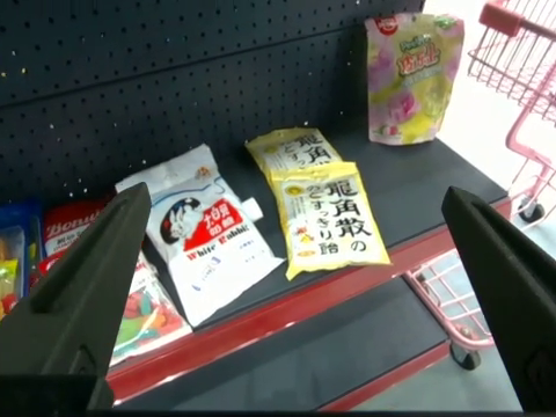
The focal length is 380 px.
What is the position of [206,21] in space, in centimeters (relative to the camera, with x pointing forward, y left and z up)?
(51.6, 9.7, 25.5)

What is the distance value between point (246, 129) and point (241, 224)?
0.719ft

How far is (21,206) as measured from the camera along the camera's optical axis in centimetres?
53.3

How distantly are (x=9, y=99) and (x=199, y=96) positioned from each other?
0.806 ft

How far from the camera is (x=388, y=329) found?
0.851 meters

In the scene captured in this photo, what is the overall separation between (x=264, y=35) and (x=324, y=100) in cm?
16.9

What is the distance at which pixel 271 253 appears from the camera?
1.625 feet

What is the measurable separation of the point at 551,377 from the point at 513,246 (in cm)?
3.5

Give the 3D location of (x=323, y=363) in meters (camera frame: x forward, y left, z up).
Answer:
(0.801, -0.098, -0.331)

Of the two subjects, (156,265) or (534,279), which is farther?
(156,265)

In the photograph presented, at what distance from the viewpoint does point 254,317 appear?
0.458 m

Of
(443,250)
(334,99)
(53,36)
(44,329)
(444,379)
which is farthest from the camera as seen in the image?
(444,379)

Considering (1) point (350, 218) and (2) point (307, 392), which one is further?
(2) point (307, 392)

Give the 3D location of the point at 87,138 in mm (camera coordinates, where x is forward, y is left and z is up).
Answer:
(538, 274, 100)

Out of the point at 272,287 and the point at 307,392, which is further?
the point at 307,392

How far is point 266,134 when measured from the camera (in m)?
0.669

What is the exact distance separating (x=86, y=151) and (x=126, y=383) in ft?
1.085

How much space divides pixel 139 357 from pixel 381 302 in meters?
0.629

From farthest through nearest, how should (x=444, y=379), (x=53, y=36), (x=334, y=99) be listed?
(x=444, y=379)
(x=334, y=99)
(x=53, y=36)

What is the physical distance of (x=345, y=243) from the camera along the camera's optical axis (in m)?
0.491

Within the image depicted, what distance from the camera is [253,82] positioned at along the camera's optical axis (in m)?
0.601

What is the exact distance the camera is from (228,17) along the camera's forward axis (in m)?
0.525

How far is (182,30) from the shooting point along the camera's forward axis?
0.509m
